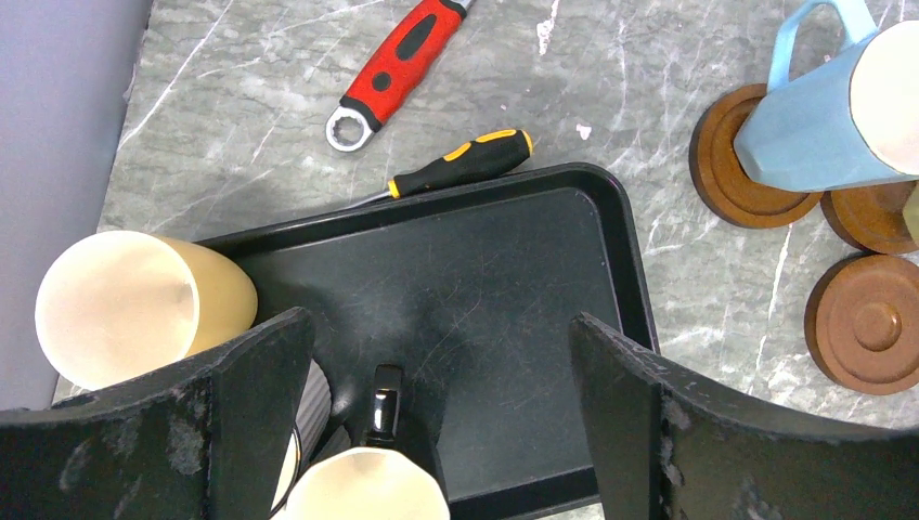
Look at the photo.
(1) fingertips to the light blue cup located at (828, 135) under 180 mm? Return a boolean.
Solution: false
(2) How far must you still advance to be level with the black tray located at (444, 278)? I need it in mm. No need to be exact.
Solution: 128 mm
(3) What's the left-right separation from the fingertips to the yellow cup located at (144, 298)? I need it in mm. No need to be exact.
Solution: 185 mm left
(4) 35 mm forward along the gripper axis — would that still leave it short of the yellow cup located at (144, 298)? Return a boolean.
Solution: true
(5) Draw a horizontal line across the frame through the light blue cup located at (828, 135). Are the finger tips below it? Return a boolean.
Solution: true
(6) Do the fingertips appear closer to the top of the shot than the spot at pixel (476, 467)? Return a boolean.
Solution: true
